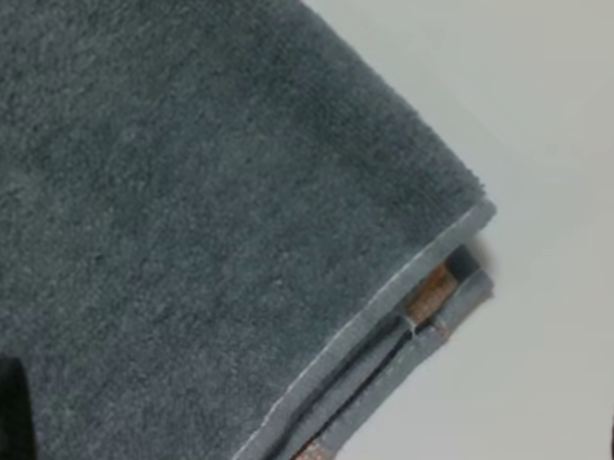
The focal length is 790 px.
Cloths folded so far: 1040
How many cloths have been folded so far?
1040 cloths
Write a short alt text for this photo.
Folded grey cloth with stitched edges on a white surface
How far away does the point at <285, 266> sit from the point where this was shot, in inches?
8.1
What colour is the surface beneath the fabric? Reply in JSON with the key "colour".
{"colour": "white"}
Estimate the camera's range to the stacked layers at <140, 218>. Use inches.
7.9
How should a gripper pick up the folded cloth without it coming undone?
Grip all the layers together and lift gently.
